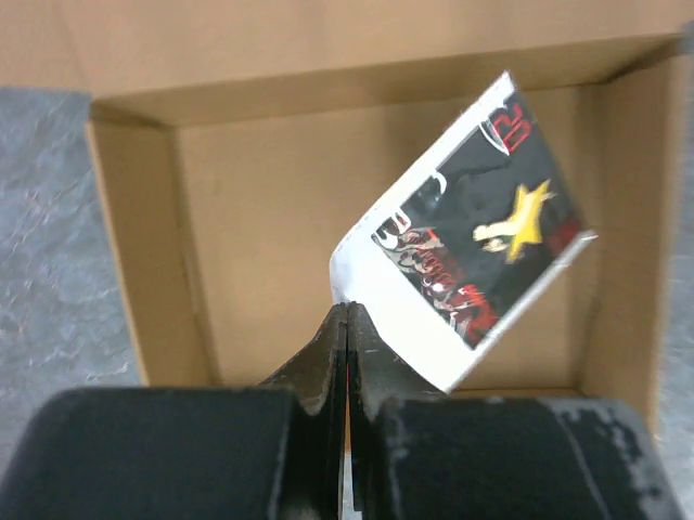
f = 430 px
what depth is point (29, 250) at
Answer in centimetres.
28.5 centimetres
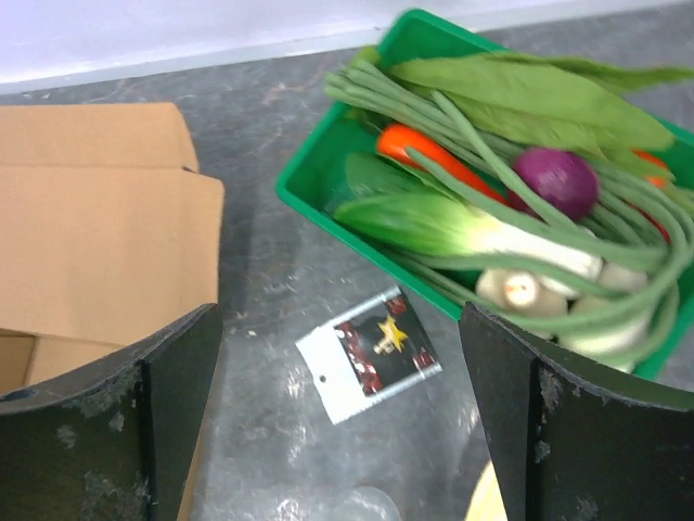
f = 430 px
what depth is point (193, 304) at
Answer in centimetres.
40.3 centimetres
